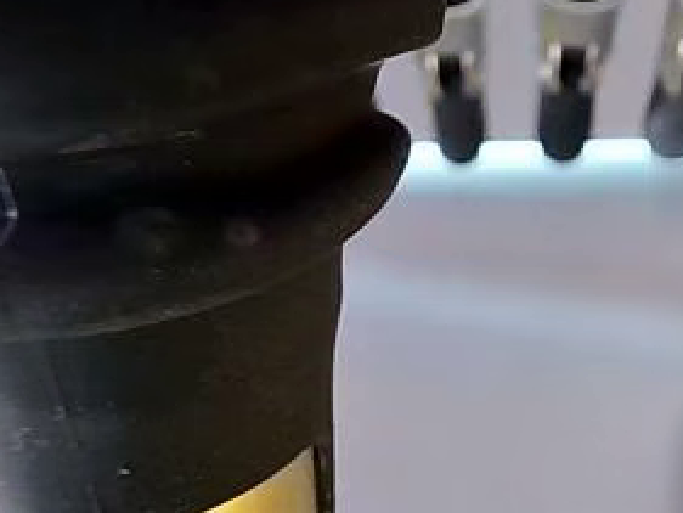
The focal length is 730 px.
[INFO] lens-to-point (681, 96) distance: 0.16 m
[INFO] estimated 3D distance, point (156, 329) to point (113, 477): 0.02 m
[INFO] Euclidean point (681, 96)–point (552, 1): 0.05 m
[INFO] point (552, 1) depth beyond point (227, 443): 0.06 m
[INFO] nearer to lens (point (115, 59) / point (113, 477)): point (115, 59)
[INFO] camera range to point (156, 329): 0.07 m
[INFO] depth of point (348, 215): 0.07 m
